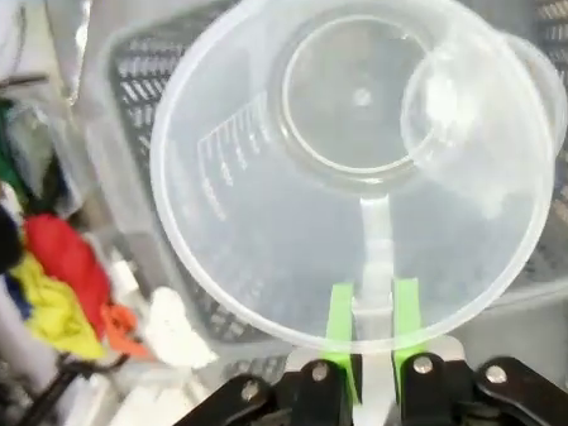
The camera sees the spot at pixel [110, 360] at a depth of 1.63 m.
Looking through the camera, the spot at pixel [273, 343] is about 0.30 m away.
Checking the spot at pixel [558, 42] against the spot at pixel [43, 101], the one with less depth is the spot at pixel [558, 42].
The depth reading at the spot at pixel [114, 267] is 1.48 m.
